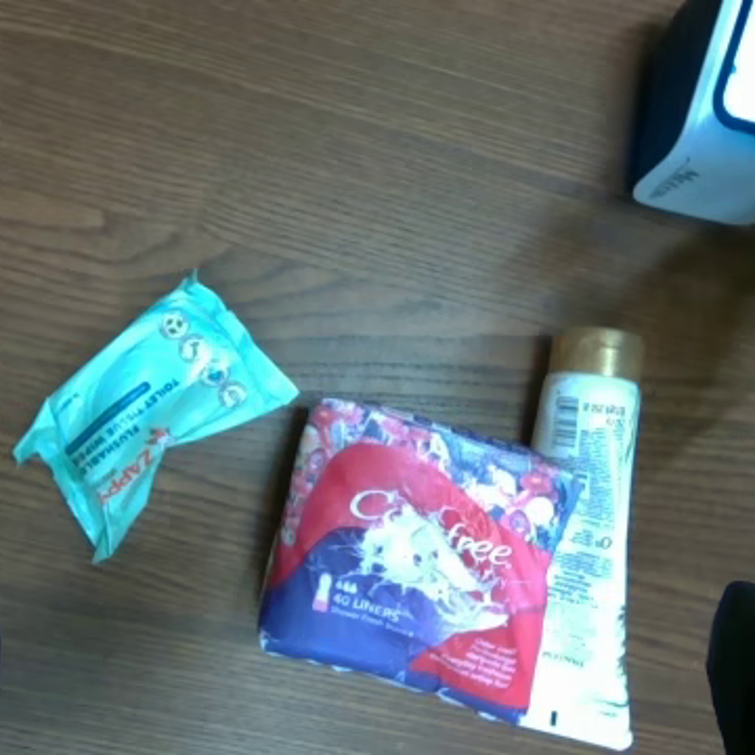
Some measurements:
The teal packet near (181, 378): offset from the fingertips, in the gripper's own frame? 7.6 cm left, 7.2 cm down and 22.6 cm forward
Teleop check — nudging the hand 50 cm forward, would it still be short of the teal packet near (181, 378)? No
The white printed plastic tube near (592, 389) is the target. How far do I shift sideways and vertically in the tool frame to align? 12.7 cm right and 8.1 cm down
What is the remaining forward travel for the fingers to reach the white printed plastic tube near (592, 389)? About 23.3 cm
